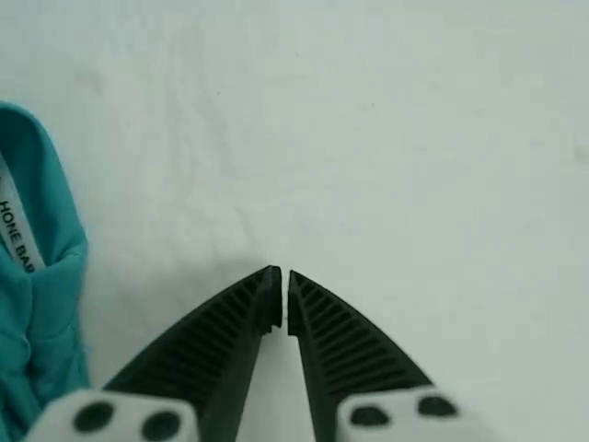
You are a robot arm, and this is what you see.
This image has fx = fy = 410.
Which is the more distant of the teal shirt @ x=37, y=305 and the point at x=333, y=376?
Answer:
teal shirt @ x=37, y=305
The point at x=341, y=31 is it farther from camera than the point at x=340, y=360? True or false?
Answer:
True
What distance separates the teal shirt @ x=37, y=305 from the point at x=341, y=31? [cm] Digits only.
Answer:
13.2
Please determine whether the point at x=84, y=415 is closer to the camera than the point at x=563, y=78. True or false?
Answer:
True
